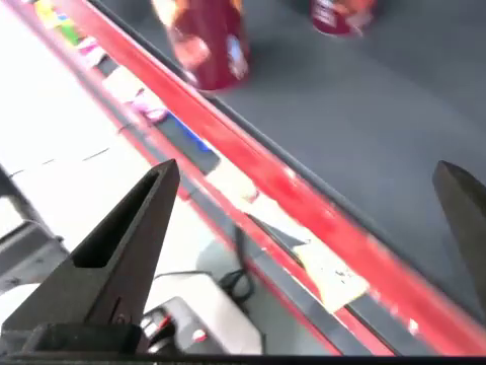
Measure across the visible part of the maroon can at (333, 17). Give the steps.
Real size ≈ 5.7 cm
Opposite edges: (312, 17), (372, 17)
Size in the image = 372 - 312 = 60 px
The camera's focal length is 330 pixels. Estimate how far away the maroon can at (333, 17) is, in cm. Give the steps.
Distance from the camera = focal length · real size / size in the image = 330 · 5.7 / 60 = 31.4 cm
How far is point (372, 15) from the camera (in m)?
0.322
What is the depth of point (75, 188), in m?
1.343
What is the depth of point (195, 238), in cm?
118.0
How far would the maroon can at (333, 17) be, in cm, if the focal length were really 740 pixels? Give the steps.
Distance from the camera = focal length · real size / size in the image = 740 · 5.7 / 60 = 70.3 cm
